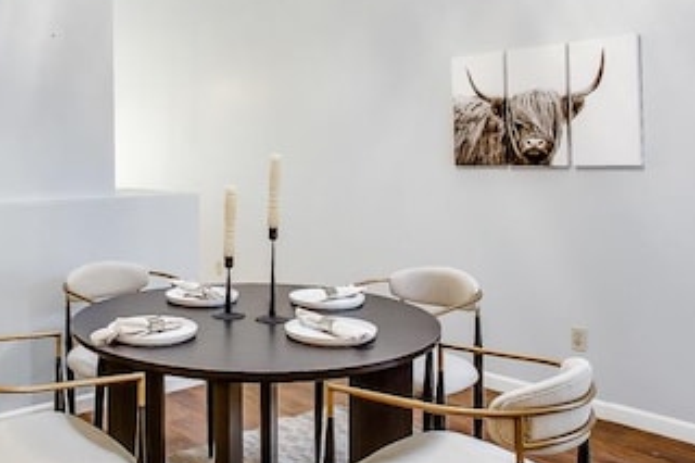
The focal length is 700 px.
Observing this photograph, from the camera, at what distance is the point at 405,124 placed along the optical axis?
4.02 metres

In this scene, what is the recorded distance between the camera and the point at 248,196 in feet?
16.2

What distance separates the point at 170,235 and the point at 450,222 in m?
1.49

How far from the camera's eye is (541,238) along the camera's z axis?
3.61 meters

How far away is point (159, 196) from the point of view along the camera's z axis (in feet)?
11.0

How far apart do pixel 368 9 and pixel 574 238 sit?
1700 mm

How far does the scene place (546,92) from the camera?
347 centimetres

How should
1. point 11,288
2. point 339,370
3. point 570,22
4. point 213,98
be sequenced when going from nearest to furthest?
point 339,370 < point 11,288 < point 570,22 < point 213,98

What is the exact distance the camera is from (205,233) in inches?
210

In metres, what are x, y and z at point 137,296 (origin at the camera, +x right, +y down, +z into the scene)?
(-0.75, 0.23, 2.46)

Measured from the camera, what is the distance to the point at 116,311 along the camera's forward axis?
2.22m

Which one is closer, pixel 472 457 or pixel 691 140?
pixel 472 457

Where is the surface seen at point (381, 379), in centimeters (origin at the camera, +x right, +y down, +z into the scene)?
(9, 45, 229)

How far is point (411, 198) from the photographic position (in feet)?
13.3

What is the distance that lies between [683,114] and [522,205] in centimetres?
81

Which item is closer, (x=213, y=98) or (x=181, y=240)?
(x=181, y=240)

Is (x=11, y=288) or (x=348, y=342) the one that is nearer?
(x=348, y=342)

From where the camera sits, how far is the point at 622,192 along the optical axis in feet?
11.0

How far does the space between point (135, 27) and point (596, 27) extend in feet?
12.9

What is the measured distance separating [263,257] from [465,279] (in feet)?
7.57

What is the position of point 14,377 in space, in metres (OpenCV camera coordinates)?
(-1.45, 0.64, 2.93)

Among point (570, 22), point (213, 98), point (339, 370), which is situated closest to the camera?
point (339, 370)

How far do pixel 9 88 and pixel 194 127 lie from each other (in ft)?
8.09
